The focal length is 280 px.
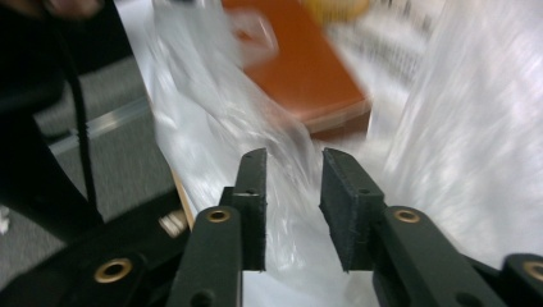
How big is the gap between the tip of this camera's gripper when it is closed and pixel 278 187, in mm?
41

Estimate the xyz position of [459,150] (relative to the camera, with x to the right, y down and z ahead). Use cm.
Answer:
(10.5, -0.2, 15.3)

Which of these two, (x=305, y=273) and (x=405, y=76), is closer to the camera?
(x=305, y=273)

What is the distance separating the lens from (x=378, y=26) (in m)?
0.225

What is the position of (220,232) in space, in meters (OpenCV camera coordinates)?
(-0.011, 0.018, 0.063)

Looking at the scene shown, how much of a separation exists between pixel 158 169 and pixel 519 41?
104.6 cm

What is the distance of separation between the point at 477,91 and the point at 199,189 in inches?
7.10

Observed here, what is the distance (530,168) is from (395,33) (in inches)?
5.17

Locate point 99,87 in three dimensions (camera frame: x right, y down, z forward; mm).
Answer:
(-848, -331, 1368)

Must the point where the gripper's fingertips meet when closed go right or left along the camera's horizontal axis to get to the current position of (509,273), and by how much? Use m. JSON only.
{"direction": "right", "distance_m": 0.041}

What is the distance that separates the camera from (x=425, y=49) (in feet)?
0.654

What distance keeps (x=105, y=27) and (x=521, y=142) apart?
1366 mm

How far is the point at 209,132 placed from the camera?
182 mm

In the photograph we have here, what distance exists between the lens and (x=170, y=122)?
0.192m

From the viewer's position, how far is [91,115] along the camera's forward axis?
1257 millimetres

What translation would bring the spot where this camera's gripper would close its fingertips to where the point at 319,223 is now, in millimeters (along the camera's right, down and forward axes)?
(14, 25, 19)

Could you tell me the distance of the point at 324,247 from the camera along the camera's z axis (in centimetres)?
12.1

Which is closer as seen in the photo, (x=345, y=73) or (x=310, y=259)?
(x=310, y=259)

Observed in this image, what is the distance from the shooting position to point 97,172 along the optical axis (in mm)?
1067

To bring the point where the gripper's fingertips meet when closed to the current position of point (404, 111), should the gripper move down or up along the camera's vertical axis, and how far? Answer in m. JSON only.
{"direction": "up", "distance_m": 0.035}

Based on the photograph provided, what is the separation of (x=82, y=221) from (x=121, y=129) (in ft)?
2.963

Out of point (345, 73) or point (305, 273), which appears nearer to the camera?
point (305, 273)

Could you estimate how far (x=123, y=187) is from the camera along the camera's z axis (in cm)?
101.1

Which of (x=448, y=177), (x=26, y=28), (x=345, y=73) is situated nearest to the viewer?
(x=448, y=177)

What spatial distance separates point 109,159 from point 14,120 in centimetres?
95.8

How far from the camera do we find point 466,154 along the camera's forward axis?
0.496 feet

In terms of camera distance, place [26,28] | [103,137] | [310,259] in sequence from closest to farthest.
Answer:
[310,259], [26,28], [103,137]
